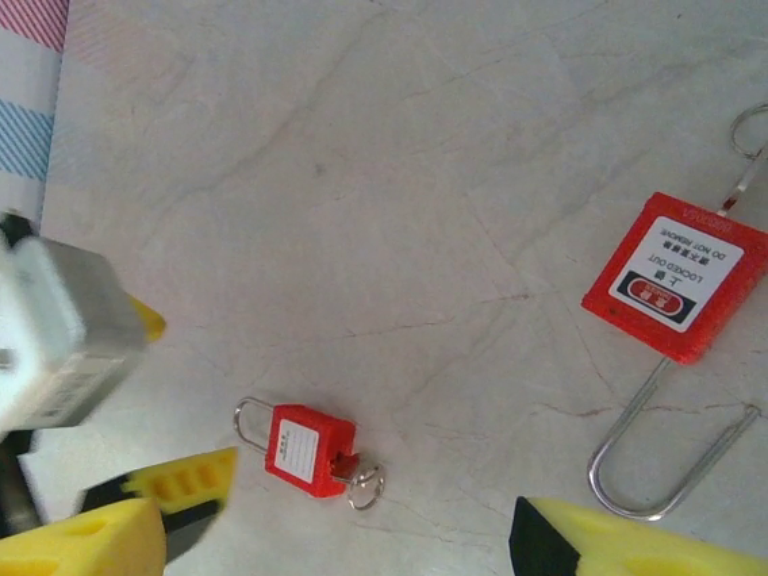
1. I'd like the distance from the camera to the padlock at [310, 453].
approximately 27.4 centimetres
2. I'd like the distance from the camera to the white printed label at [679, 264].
approximately 16.9 centimetres
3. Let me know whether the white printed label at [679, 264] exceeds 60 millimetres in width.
no
